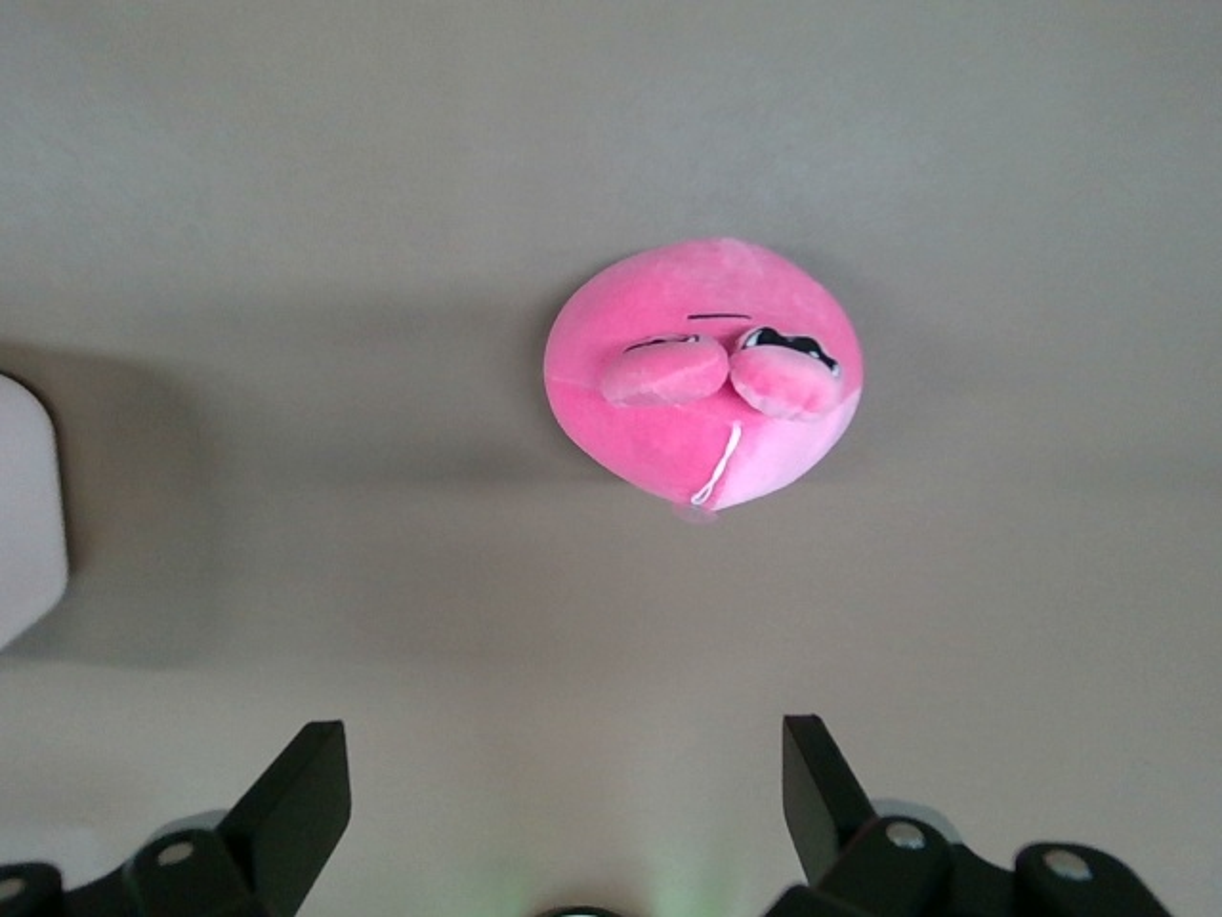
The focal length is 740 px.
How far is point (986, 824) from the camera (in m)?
0.63
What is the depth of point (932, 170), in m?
0.47
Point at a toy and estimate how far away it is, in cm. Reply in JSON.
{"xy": [703, 373], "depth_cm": 33.3}
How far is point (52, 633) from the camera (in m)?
0.59
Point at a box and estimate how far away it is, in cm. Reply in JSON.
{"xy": [29, 507], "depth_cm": 49.6}
